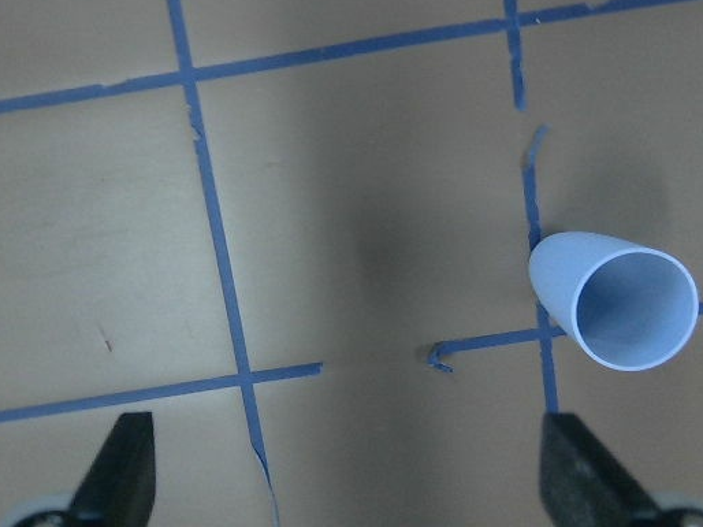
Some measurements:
hand lateral shift for the cup at (622, 297):
Right 23 cm.
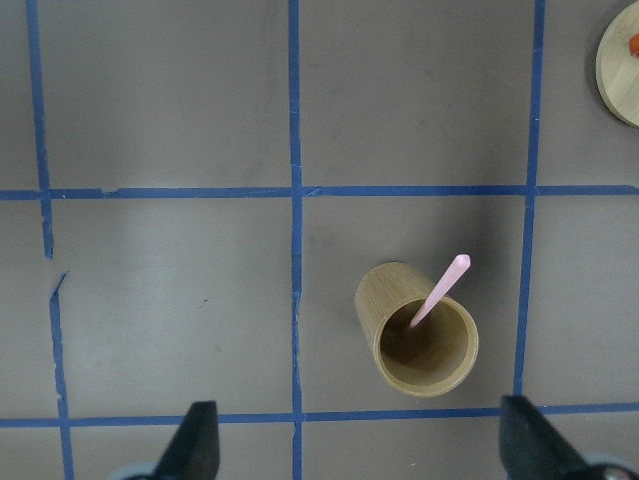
hand lateral shift for the cup:
Right 8 cm.
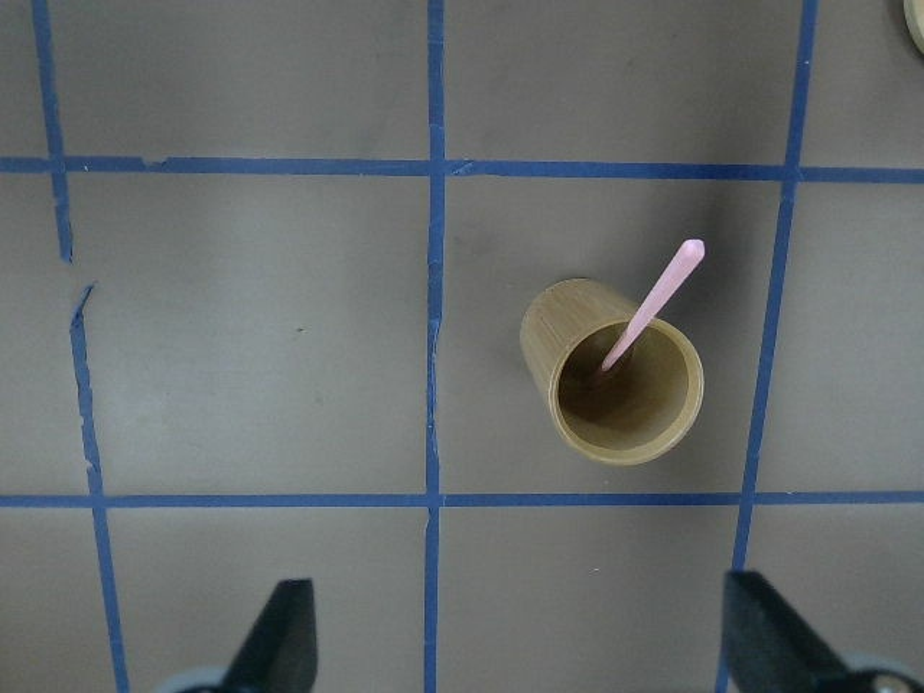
hand lateral shift for the cup:
Right 8 cm.
